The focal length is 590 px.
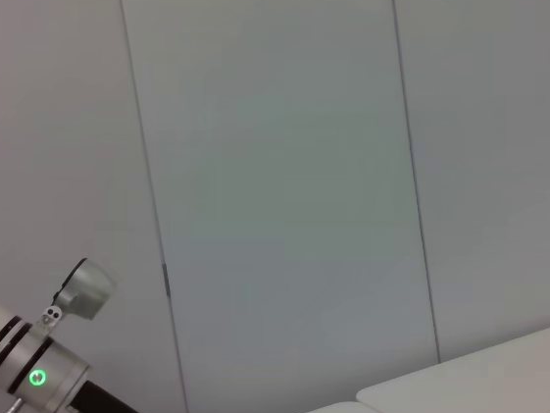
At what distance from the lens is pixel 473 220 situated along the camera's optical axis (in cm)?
92.7

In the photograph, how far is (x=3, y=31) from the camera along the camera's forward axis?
0.70 m

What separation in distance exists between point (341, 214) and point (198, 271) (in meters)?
0.22

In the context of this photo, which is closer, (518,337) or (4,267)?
(4,267)

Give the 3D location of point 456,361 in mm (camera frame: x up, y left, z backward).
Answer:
(-232, -271, -886)

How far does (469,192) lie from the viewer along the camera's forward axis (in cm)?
92.3

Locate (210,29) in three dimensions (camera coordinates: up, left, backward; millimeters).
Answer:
(230, 84, -779)

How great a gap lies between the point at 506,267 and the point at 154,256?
0.56m

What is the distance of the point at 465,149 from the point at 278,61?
0.33 metres

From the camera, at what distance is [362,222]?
86.4cm

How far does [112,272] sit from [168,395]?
7.06 inches

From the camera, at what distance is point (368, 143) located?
86.2 cm

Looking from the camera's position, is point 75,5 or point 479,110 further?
point 479,110

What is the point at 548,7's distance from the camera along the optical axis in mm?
959

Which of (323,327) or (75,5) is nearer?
(75,5)

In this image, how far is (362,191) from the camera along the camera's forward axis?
86.2 centimetres

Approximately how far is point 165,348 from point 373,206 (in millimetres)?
353

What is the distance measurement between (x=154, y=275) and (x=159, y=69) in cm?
26.3

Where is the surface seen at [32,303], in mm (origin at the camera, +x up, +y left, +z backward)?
(-116, 289, -724)

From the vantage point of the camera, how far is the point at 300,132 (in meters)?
0.83

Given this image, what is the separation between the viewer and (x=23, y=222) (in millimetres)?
713
